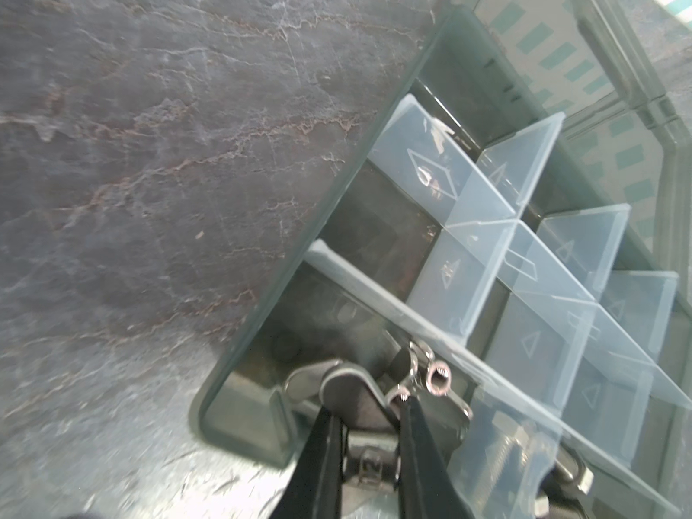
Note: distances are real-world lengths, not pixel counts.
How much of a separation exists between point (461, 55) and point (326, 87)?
7.5 centimetres

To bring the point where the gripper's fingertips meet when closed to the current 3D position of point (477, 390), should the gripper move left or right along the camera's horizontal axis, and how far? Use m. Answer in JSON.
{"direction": "right", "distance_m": 0.078}

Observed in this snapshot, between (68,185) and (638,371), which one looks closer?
(68,185)

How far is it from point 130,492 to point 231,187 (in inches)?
4.99

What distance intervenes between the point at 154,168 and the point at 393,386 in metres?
0.148

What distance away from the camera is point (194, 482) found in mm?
137

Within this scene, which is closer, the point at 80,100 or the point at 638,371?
the point at 80,100

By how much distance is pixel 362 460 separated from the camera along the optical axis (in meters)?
0.082

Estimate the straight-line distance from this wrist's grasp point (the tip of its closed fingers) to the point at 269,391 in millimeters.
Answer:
67

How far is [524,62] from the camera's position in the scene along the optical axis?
0.680ft

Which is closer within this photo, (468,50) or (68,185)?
(68,185)

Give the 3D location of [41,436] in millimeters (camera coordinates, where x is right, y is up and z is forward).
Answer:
(-113, -62, 121)

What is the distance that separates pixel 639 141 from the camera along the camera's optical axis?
0.265 metres

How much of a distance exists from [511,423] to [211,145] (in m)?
0.204

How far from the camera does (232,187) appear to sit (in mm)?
142

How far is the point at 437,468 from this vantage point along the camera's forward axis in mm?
65

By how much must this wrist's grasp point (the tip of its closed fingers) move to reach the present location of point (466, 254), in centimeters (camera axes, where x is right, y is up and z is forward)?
(5.4, 5.0, 4.7)

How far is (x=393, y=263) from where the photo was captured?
168 mm

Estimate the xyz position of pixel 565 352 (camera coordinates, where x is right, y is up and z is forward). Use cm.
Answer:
(11.8, -4.6, 14.7)

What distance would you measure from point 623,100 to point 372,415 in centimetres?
36.3

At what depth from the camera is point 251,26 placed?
146 mm

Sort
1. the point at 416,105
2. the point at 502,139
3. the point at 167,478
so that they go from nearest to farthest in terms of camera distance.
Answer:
1. the point at 416,105
2. the point at 167,478
3. the point at 502,139

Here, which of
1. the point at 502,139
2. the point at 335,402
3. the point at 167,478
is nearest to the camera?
the point at 335,402

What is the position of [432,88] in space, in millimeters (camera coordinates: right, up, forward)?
(54, 98, 171)

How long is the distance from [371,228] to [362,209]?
0.035 feet

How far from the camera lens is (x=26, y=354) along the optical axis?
119 millimetres

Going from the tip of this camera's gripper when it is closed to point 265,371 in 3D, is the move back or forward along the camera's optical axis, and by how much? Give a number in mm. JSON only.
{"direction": "forward", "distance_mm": 49}
